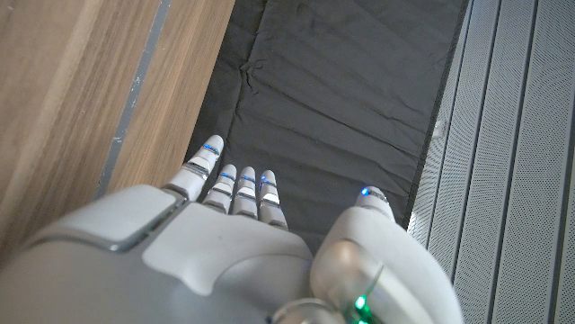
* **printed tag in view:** No
* **point (437, 150) depth estimate (m):** 1.556
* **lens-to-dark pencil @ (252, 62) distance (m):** Not found
* **the grey ribbed panel @ (508, 154) range from camera (m):** 1.132
